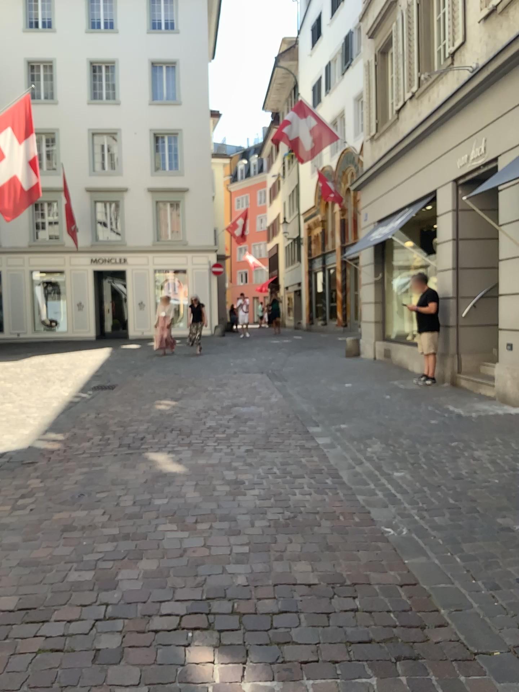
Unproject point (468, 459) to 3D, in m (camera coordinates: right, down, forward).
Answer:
(1.61, 0.90, 4.47)

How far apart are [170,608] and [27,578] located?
2.53ft

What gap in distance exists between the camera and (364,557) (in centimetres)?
292

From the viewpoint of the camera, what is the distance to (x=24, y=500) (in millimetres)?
3807

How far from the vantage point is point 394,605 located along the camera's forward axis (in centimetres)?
245

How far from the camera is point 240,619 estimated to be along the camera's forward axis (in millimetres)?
2338

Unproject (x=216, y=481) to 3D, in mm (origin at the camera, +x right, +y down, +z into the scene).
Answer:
(-315, 974, 4086)

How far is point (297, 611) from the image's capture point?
2.40m

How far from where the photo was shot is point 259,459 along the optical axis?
464 centimetres

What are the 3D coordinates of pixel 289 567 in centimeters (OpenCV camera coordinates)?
(14, 108, 278)

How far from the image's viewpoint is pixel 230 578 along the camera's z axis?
2668 mm

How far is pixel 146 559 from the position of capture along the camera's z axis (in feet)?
9.37

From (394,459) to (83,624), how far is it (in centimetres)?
289

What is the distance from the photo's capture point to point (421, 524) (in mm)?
3348

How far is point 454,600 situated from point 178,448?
9.48ft
